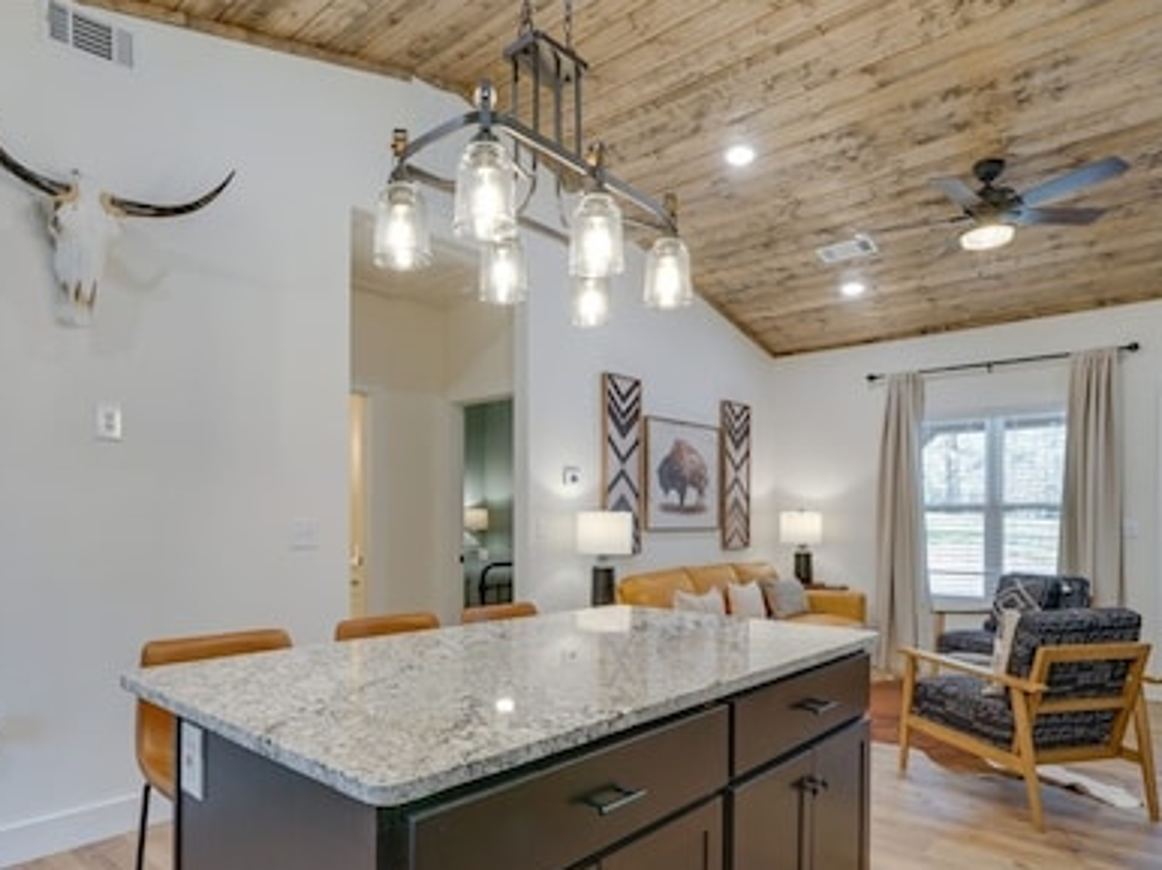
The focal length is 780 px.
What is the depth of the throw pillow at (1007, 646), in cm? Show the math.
Edges: (1012, 608), (996, 674)
Actual size ≈ 28.1 cm
Size in the image = √((1012 − 996)² + (674 − 608)²) = 68 px
Distance = focal length × actual size / size in the image = 780 × 28.1 / 68 = 322.3 cm
